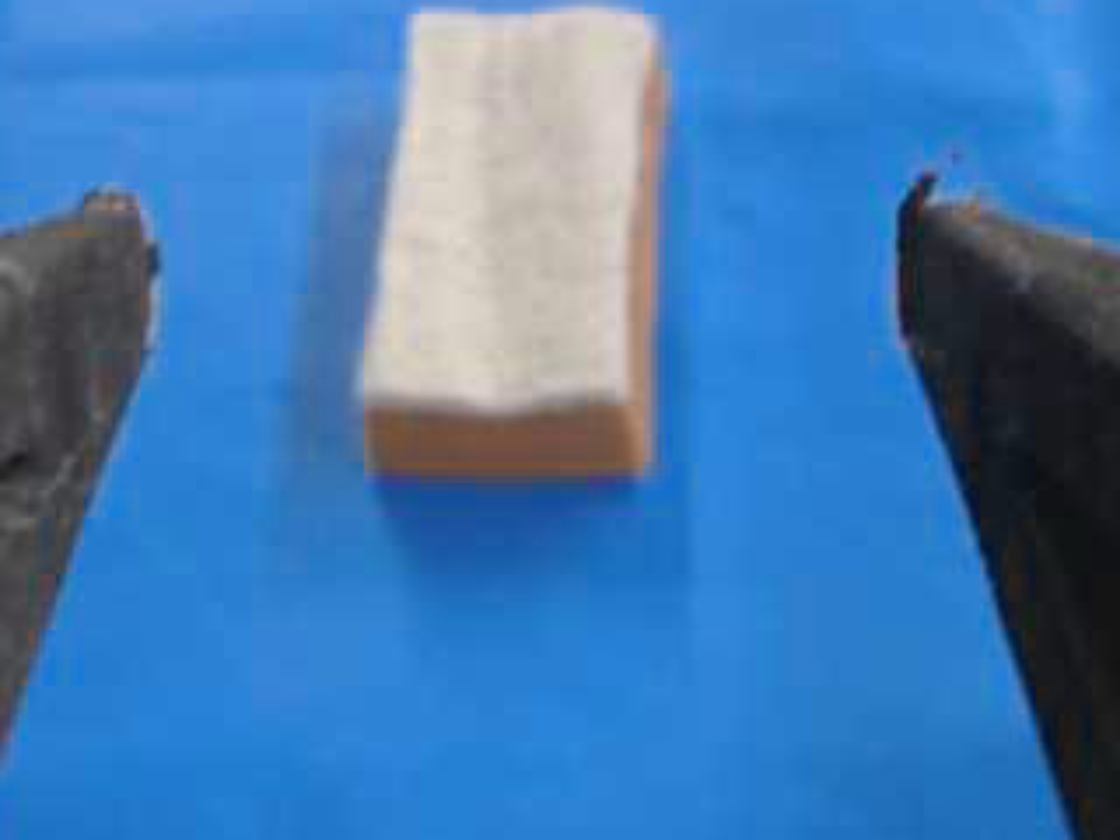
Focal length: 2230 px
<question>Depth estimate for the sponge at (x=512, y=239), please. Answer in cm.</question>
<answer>45.5 cm</answer>
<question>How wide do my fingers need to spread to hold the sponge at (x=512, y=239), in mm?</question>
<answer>57 mm</answer>
